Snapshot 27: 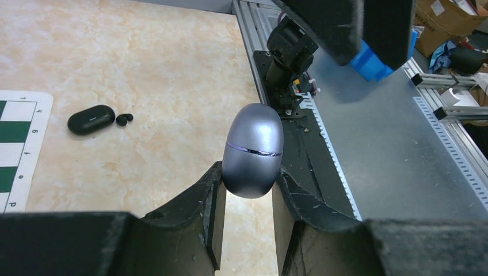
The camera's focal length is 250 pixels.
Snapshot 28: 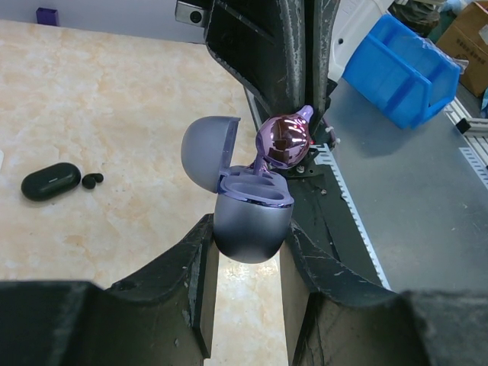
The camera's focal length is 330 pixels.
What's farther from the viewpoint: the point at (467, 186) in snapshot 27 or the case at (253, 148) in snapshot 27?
point at (467, 186) in snapshot 27
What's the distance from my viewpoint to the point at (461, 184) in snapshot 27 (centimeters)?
56.8
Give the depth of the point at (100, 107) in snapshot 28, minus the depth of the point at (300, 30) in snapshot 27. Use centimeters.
7.4
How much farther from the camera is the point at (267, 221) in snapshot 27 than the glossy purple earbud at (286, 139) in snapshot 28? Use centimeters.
29.2
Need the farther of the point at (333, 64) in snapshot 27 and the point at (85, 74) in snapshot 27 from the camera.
point at (333, 64) in snapshot 27
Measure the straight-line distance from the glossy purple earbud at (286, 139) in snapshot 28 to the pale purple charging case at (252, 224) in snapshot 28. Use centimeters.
3.0
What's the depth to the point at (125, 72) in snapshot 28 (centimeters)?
57.8
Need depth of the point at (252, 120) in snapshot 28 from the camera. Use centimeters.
59.8
